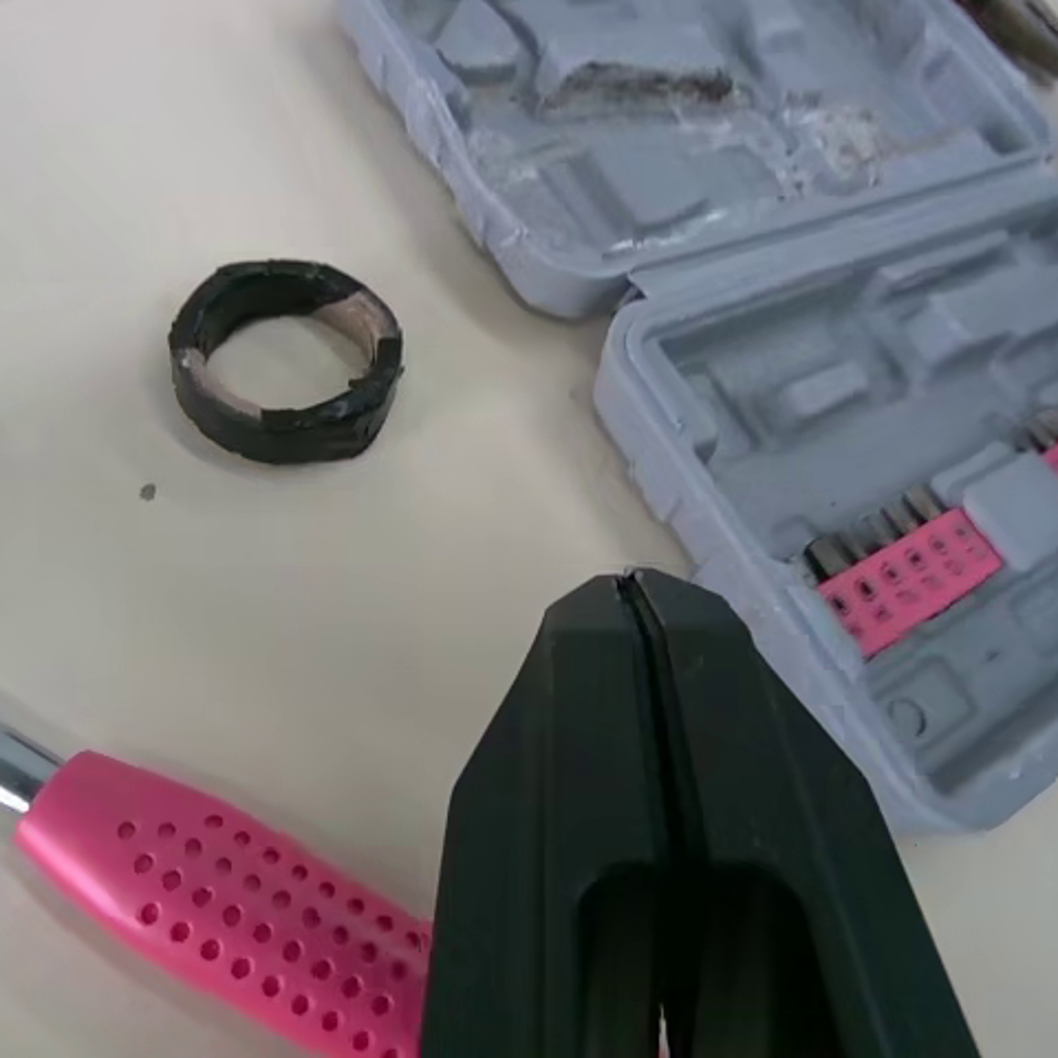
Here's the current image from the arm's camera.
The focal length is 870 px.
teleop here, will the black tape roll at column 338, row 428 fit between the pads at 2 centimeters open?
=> No.
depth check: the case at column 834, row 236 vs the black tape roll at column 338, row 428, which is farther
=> The case.
